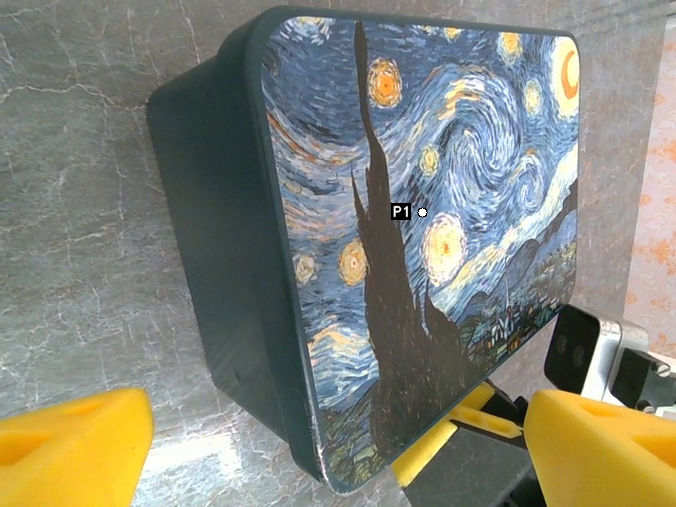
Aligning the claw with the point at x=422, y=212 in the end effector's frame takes 25 mm right and 29 mm up.
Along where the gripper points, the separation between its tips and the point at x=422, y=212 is 49 mm.
